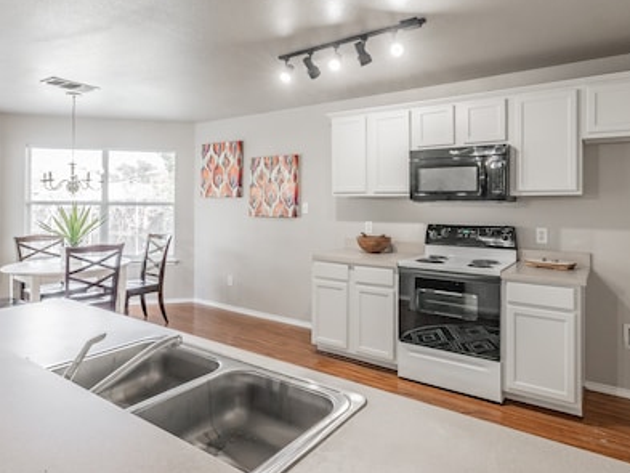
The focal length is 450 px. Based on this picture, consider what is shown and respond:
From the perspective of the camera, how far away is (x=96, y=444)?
0.53 meters

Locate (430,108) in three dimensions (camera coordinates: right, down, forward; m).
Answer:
(0.86, -0.97, 3.56)

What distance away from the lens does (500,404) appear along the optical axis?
302cm

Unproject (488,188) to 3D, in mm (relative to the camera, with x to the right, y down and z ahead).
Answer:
(1193, -334, 3310)

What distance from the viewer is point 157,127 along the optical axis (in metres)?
5.36

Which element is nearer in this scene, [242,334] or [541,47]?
[541,47]

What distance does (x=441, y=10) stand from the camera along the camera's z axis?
2466mm

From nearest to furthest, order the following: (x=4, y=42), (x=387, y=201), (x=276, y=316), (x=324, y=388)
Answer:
(x=324, y=388), (x=4, y=42), (x=387, y=201), (x=276, y=316)

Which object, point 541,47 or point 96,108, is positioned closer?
point 541,47

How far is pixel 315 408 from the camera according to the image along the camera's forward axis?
116 cm

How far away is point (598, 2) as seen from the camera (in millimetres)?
2421

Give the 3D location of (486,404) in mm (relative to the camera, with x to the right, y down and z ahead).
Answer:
(1085, 1084, 3015)

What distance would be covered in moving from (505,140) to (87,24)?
2.79m

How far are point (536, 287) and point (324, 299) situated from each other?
156 cm

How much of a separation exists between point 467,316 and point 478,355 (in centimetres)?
26

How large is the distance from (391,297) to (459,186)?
944 millimetres

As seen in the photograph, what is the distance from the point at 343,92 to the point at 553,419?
9.62 ft

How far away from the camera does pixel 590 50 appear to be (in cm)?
310

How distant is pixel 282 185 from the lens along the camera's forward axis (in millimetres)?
4779

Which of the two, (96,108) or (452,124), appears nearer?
(452,124)

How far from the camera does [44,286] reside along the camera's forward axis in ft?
12.4

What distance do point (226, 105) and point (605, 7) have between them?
313 cm

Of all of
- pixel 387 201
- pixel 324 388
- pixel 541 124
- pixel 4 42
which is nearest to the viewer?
pixel 324 388
